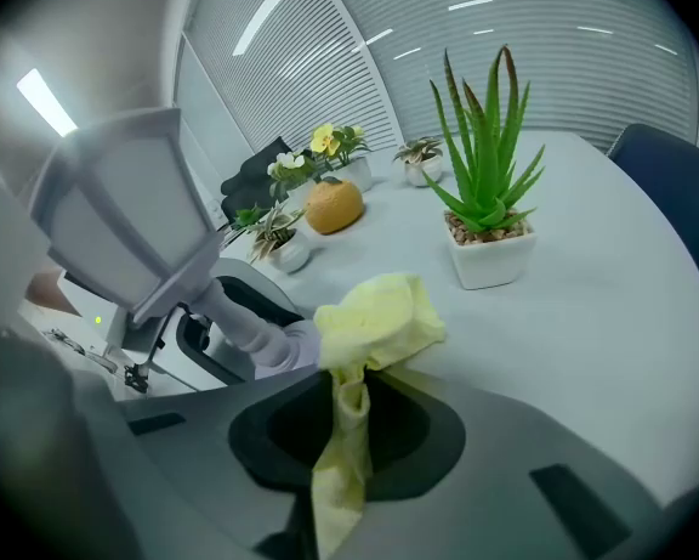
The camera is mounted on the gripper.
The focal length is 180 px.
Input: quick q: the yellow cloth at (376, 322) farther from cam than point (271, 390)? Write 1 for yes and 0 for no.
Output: 1
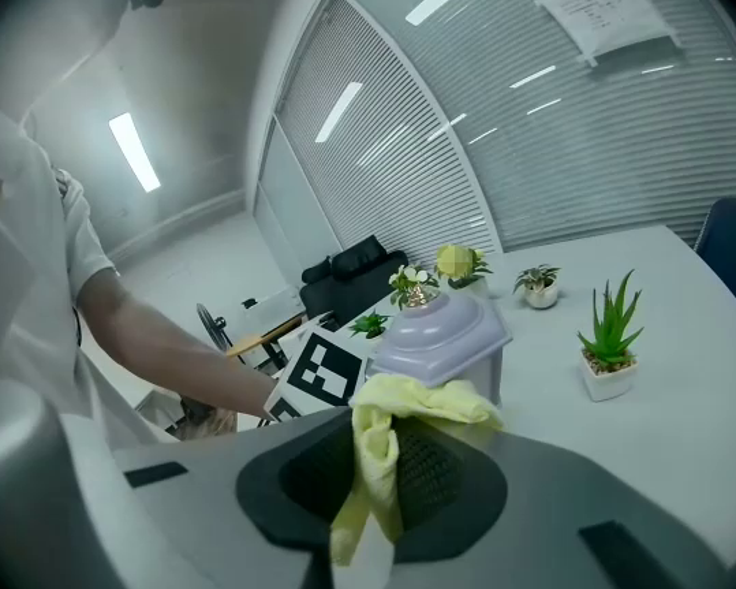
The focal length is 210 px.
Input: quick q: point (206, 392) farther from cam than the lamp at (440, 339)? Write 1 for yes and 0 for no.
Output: 1
